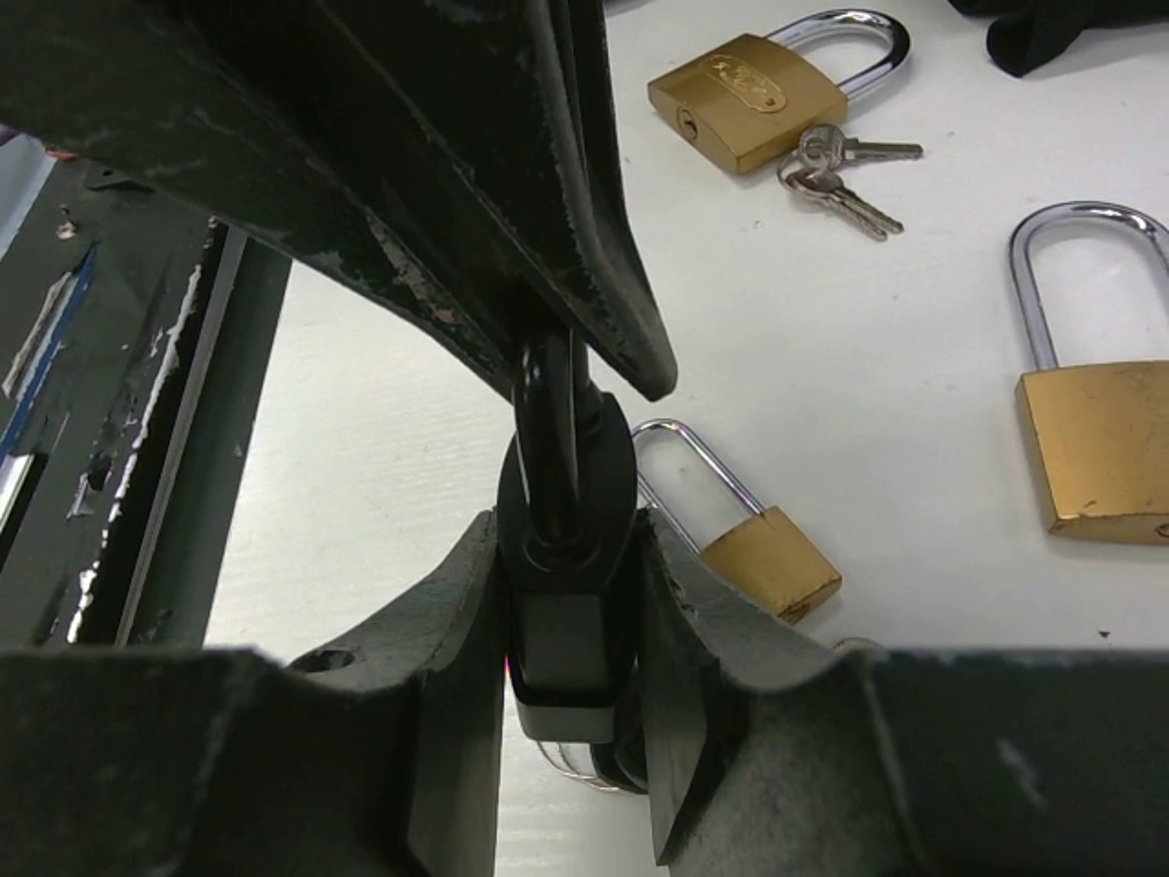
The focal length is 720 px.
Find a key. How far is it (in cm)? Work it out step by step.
Pixel: (826, 147)
Opposite edges: (799, 147), (921, 147)
Apparent span = 921 - 799 = 122 px
Real span: about 4.3 cm
Depth = focal length * real span / apparent span = 720 * 4.3 / 122 = 25.4 cm
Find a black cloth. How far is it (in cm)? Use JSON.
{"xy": [1032, 31], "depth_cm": 25.9}
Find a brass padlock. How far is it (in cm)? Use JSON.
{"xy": [760, 556], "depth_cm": 17.8}
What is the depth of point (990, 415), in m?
0.200
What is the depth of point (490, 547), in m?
0.118
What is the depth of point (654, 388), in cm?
11.9
